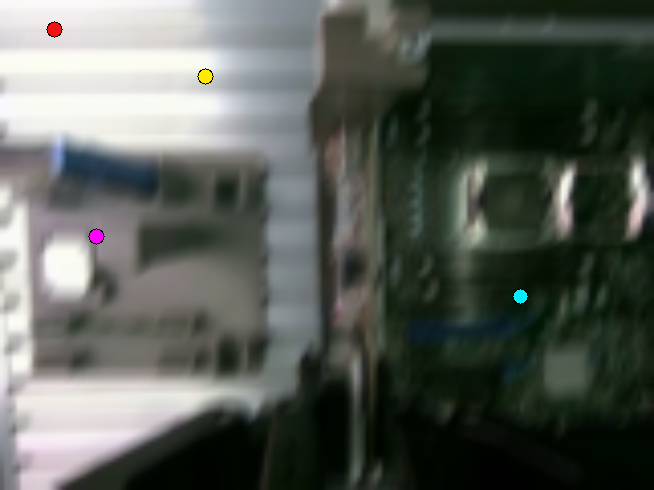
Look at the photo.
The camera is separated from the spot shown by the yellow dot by 0.371 m.
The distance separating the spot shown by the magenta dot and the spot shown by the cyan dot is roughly 0.349 m.
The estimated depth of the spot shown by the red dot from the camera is 0.366 m.
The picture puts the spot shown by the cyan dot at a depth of 0.373 m.
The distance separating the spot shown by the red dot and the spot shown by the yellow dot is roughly 0.145 m.
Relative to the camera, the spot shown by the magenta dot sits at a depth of 0.235 m.
